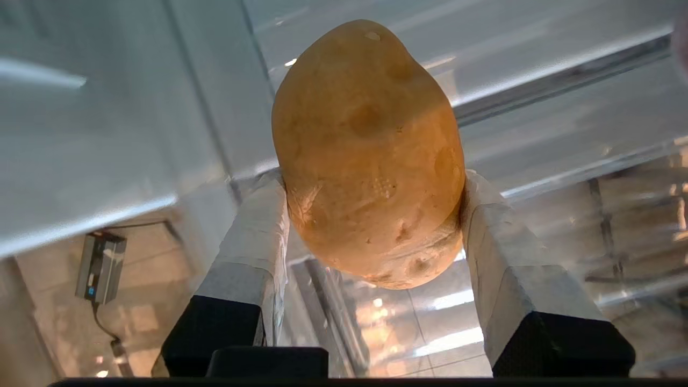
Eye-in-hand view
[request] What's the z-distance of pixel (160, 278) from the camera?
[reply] 1.129 m
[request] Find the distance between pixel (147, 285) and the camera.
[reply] 1.137 m
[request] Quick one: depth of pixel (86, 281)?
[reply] 1.099 m
